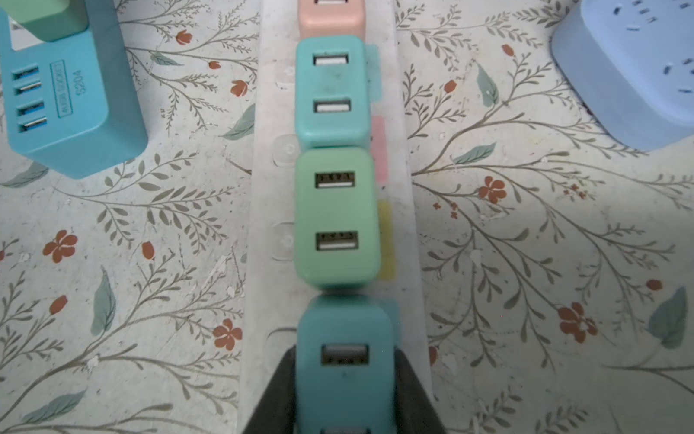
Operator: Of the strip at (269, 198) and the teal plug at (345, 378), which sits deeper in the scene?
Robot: The strip.
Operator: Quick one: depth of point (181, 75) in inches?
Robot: 7.3 inches.
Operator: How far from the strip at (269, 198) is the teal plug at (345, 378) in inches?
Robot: 3.3 inches.
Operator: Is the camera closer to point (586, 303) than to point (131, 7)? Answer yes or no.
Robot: Yes.
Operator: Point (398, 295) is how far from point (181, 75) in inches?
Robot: 7.3 inches.
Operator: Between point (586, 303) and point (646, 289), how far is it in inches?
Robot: 1.4 inches.
